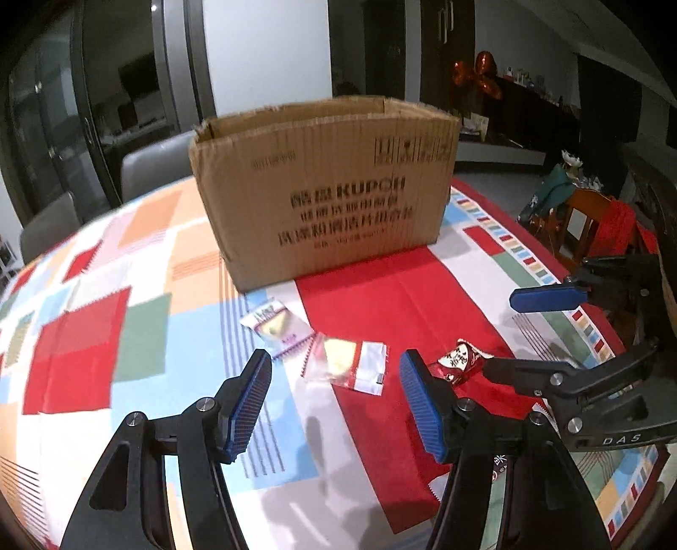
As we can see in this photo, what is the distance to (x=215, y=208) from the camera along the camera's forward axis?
0.575 feet

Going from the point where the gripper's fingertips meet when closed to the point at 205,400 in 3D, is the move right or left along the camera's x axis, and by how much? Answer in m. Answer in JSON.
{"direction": "left", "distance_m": 0.044}

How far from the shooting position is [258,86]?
3.080 ft

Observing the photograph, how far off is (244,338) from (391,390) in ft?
0.432

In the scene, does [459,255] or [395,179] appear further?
[459,255]

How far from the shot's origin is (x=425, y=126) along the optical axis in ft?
0.585

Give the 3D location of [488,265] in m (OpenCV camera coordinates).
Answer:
(0.181, -0.026, 0.268)

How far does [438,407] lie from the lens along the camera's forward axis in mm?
75

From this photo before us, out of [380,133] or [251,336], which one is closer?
[380,133]

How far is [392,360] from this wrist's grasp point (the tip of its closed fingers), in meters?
0.086

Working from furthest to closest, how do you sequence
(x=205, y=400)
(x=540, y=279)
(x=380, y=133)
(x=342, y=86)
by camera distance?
(x=342, y=86)
(x=540, y=279)
(x=380, y=133)
(x=205, y=400)

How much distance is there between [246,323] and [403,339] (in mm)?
137

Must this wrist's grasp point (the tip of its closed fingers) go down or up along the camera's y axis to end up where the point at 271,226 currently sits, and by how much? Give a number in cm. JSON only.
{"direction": "up", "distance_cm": 8.5}

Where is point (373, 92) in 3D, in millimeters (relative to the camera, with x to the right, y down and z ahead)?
(478, -2428, 2533)

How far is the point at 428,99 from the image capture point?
1.863 meters

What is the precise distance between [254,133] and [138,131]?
3.505m

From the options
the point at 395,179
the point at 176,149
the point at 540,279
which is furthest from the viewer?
the point at 176,149

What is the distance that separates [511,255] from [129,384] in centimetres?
46.0

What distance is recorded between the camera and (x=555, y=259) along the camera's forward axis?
0.267 meters

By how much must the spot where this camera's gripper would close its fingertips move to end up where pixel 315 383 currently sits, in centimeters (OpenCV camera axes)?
(-1.5, 3.8, 5.7)

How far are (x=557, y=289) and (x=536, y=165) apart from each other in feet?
11.929

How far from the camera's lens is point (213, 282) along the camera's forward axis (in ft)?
0.875

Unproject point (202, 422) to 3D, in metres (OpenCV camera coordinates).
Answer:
(-0.041, 0.041, 0.064)

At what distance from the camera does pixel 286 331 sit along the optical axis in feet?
0.687

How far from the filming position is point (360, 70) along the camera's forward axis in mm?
2531

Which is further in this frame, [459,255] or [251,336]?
[459,255]

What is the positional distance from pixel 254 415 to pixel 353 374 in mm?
108
